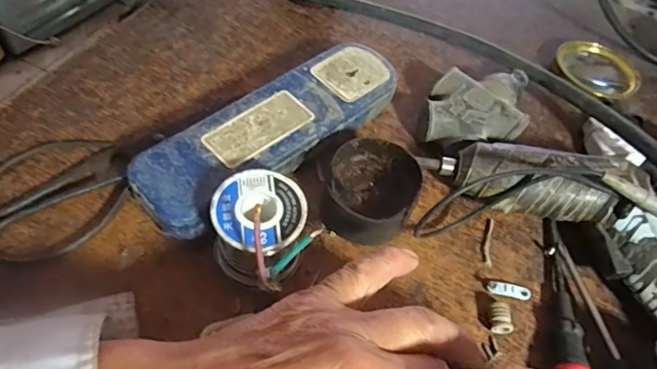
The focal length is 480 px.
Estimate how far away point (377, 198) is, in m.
0.289
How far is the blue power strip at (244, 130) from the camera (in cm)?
33.3
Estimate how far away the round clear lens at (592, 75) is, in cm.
40.0
